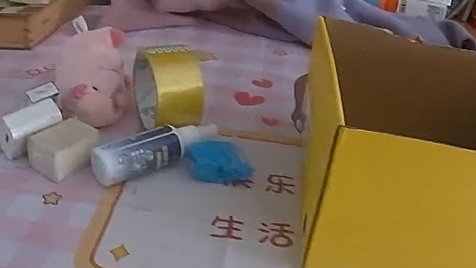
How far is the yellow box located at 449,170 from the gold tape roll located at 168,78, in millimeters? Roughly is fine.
245 millimetres
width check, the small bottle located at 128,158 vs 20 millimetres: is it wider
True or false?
true
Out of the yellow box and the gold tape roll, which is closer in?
the yellow box
